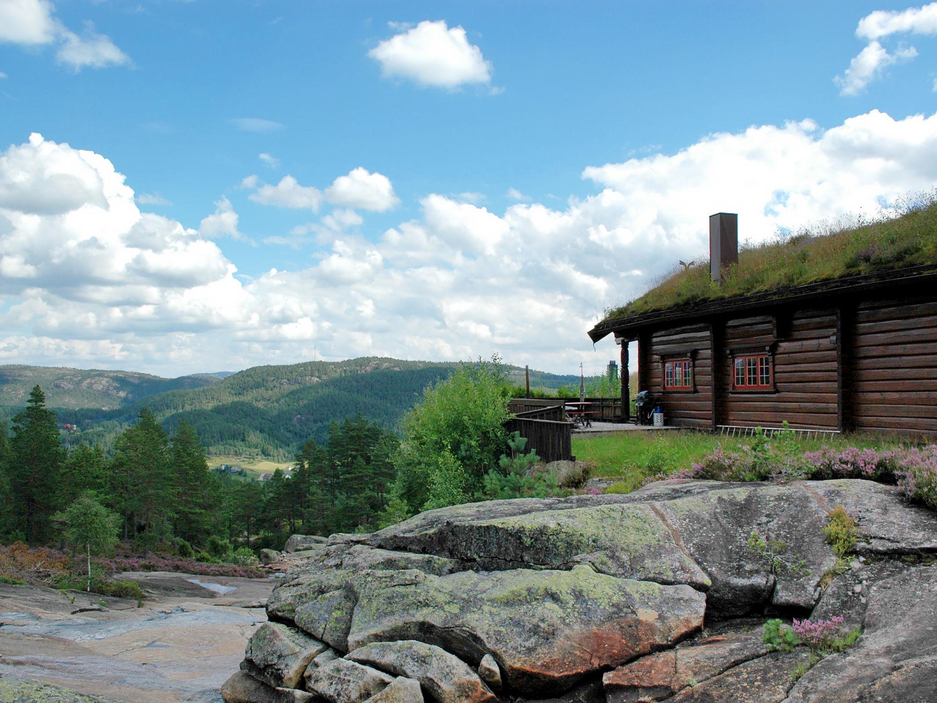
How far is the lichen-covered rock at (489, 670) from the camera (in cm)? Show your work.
Endpoints: (481, 659), (501, 689)
Actual size ≈ 35.0 cm
Size in pixels = √((501 − 481)² + (689 − 659)²) = 36 px
Focal length ≈ 610 px
Depth = focal length × actual size / size in pixels = 610 × 35.0 / 36 = 593.1 cm
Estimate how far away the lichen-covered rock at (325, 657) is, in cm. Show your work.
Endpoints: (310, 663), (336, 651)
Actual size ≈ 32.9 cm
Size in pixels = √((336 − 310)² + (663 − 651)²) = 29 px
Depth = focal length × actual size / size in pixels = 610 × 32.9 / 29 = 692.0 cm
